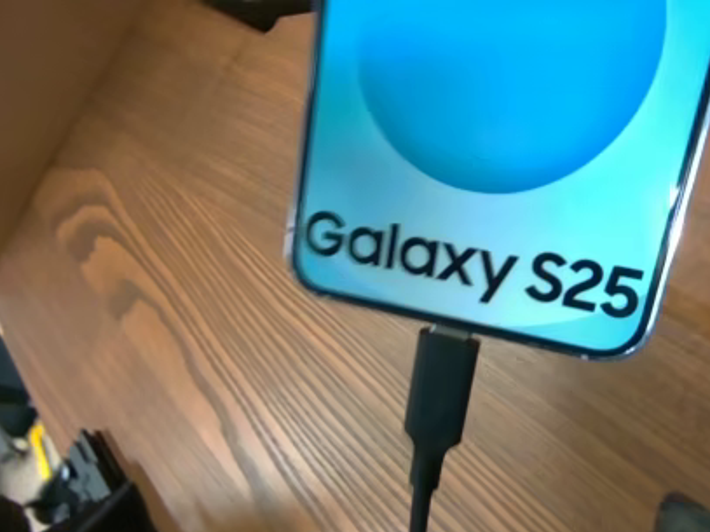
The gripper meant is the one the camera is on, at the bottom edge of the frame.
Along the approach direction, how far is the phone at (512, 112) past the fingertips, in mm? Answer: 28 millimetres
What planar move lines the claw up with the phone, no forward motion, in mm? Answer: right 19 millimetres, up 62 millimetres
